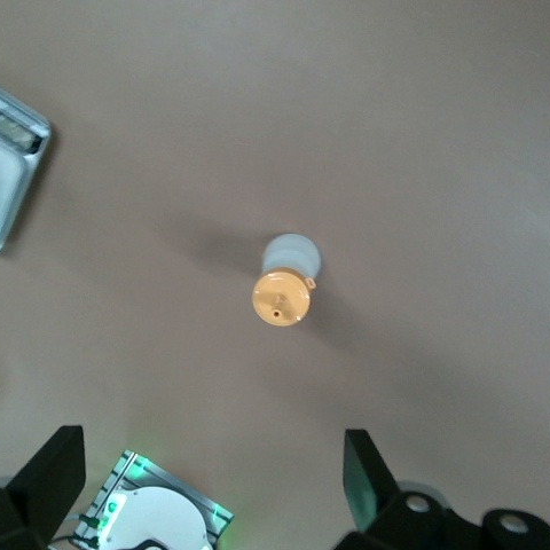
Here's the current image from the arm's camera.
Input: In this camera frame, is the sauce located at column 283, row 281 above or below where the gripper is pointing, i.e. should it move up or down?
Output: up
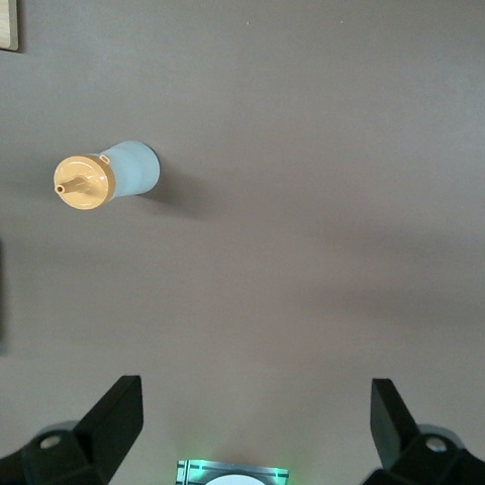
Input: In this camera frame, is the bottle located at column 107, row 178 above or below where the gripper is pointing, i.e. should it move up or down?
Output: up
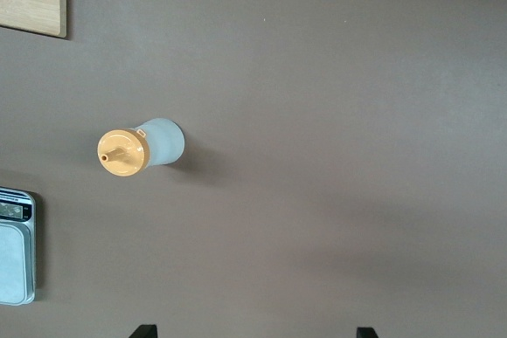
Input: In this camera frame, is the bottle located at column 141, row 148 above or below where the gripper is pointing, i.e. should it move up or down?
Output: up
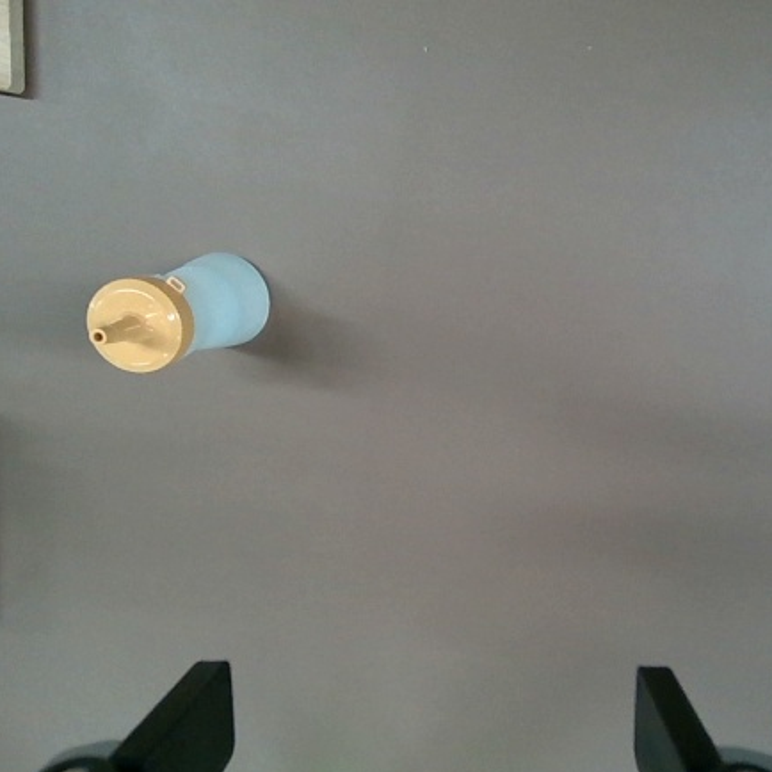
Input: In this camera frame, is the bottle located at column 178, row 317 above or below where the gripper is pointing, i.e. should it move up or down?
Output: up
